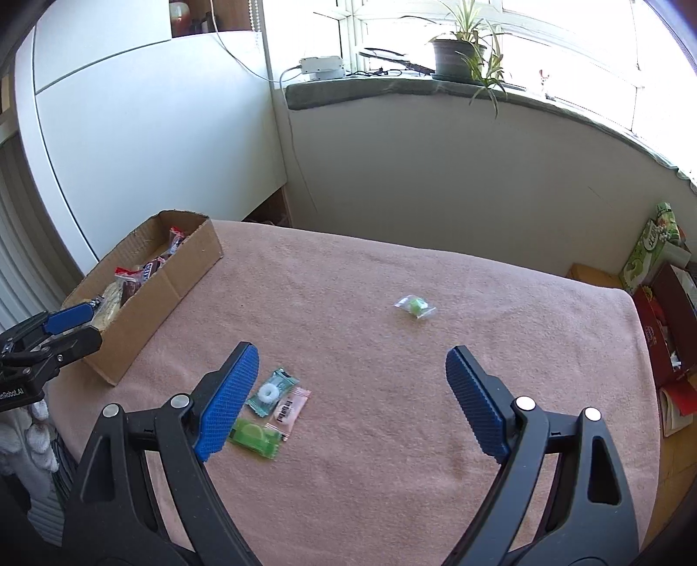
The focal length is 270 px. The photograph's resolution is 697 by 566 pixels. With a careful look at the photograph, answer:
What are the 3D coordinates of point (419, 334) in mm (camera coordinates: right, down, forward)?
(66, 57, 241)

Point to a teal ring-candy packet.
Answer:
(271, 392)

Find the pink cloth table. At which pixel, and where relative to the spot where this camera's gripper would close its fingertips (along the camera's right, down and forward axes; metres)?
(392, 501), offset (0.029, 0.122, 0.005)

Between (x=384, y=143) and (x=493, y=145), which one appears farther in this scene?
(x=384, y=143)

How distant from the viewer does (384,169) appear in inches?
26.53

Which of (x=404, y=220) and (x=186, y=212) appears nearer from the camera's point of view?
(x=186, y=212)

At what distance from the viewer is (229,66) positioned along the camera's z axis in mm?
462

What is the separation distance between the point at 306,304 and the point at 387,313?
8.5 centimetres

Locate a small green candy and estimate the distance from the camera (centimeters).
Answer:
(415, 306), 25.3 centimeters

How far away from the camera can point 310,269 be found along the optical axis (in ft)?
1.05

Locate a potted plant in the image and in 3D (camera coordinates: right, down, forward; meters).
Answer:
[453,61], at (0.248, -0.503, 0.450)

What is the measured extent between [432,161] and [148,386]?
27.94 inches

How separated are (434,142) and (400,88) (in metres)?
0.16

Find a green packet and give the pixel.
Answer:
(255, 436)

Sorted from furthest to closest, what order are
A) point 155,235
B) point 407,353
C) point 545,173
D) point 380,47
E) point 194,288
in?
point 380,47 > point 545,173 > point 155,235 > point 194,288 > point 407,353

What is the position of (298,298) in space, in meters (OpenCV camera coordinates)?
(-0.055, 0.027, 0.287)

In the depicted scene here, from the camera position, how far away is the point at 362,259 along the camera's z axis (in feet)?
1.06

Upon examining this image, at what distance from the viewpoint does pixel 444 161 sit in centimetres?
60.0

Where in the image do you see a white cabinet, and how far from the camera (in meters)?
(153, 131), 0.358 meters

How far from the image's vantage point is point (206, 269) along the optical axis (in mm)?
331

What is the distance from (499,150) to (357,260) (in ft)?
1.62

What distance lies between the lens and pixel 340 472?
15.6 centimetres

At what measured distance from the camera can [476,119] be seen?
501 millimetres
